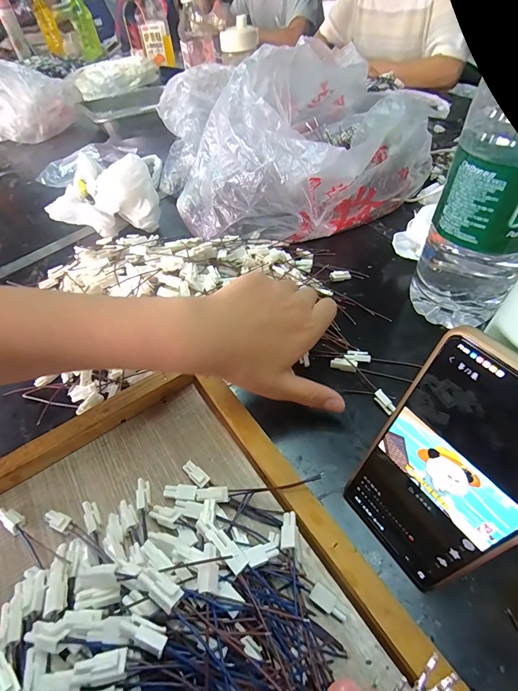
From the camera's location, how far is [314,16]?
1.453 meters

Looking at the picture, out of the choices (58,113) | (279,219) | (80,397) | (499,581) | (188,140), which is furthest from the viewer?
(58,113)

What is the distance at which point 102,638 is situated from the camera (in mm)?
182

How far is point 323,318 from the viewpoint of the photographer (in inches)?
11.77

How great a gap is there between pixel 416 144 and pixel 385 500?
51.1cm

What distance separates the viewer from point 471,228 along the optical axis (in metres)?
0.287

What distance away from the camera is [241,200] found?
1.435 feet

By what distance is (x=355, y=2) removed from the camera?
111.6cm

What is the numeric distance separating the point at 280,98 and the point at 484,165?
1.229ft

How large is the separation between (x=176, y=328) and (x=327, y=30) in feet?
5.056

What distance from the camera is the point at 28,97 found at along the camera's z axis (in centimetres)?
89.6

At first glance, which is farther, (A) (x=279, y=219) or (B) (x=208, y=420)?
(A) (x=279, y=219)

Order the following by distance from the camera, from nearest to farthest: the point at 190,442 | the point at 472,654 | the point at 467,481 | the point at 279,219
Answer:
1. the point at 467,481
2. the point at 472,654
3. the point at 190,442
4. the point at 279,219

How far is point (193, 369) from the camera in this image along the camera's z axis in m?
0.251

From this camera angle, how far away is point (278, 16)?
1.504 m

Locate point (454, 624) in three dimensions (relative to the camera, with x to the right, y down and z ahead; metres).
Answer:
(0.124, 0.176, 0.217)

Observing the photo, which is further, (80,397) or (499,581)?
(80,397)

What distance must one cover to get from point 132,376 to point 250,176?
0.269 meters

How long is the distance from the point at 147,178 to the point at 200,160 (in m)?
0.082

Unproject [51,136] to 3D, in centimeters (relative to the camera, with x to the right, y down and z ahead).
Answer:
(-56.6, -56.9, 93.7)

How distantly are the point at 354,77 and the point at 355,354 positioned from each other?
570 mm

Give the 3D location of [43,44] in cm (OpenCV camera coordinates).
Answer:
(-124.8, -174.0, 198.3)

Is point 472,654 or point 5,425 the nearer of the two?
point 472,654
